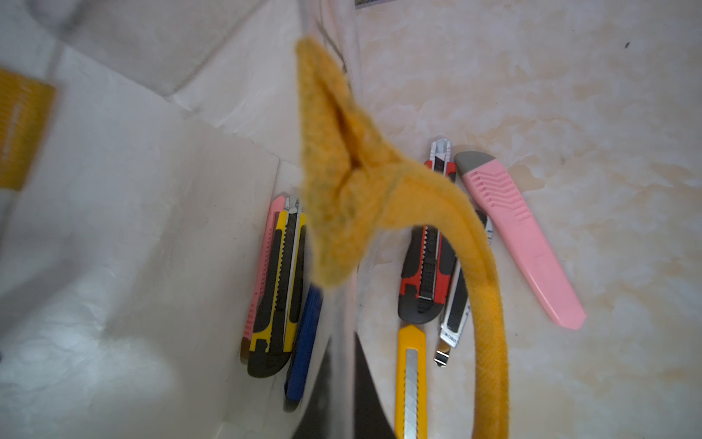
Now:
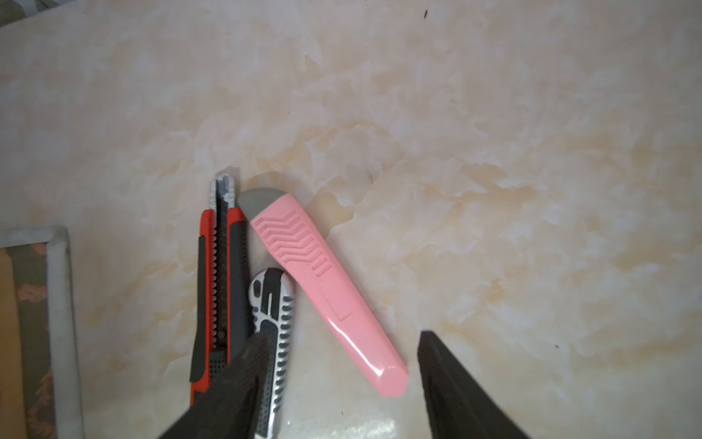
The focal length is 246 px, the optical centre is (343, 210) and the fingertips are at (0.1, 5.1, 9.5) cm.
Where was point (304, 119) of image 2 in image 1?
[509, 110]
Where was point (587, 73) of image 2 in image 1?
out of view
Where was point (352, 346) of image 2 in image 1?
[538, 279]
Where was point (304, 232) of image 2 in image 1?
[510, 187]
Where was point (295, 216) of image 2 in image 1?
[505, 174]
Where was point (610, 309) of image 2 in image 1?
out of view
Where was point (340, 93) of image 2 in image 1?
[543, 95]
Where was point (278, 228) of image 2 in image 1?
[489, 181]
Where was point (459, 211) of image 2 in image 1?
[644, 198]
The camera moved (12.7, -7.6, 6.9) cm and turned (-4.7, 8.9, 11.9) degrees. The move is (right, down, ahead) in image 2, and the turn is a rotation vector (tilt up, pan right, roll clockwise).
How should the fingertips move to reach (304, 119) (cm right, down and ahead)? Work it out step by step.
Same point in image 1: (509, 110)
Lens distortion: small
Without the rotation = (509, 110) rotated by (4.7, -8.9, -11.9) degrees = (440, 68)
Disparity in x = 440 − 304 = 136 px
Pixels from centre = 440 − 343 = 97 px
Depth = (focal length × move right − pixels from centre × move ahead) / disparity = (246 × 12.7 − 97 × 6.9) / 136 = (3124.2 − 669.3) / 136 = 2454.9 / 136 = 18.1 cm
Right of the camera ≈ -2.8 cm
Down from the camera ≈ -6.2 cm
From the fingertips = (right, down, depth) − fingertips = (-2.8, -6.2, 18.1) − (0.1, 5.1, 9.5) = (-2.9, -11.3, 8.6) cm
Is that point where the fingertips would close? no
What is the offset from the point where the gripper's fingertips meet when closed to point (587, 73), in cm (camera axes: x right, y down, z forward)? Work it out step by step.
Same point in image 1: out of view, so can't triangulate
Depth by eye ≈ 16.5 cm
Right of the camera ≈ 16.5 cm
Down from the camera ≈ -8.6 cm
From the fingertips = (right, down, depth) − fingertips = (16.5, -8.6, 16.5) − (0.1, 5.1, 9.5) = (16.4, -13.7, 7.0) cm
Is that point where the fingertips would close? no
